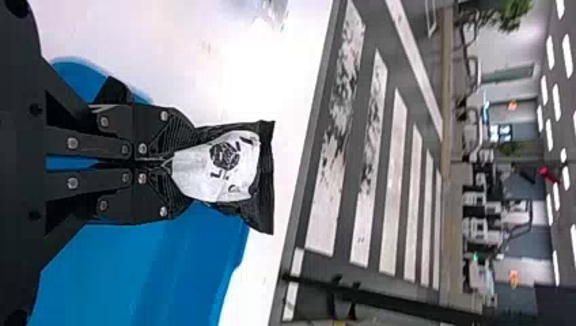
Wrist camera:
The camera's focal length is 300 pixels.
- depth from camera for pixel [496, 201]
[A] 27.6 ft
[B] 59.7 ft
- A
- depth from camera for pixel [201, 276]
[A] 2.3 ft
[B] 9.1 ft
[C] 1.1 ft
[D] 4.5 ft
- C
- depth from camera for pixel [408, 239]
[A] 13.0 ft
[B] 8.0 ft
[C] 21.3 ft
[D] 34.8 ft
- A
- depth from camera for pixel [364, 287]
[A] 12.7 ft
[B] 9.0 ft
[C] 18.0 ft
[D] 25.4 ft
- B
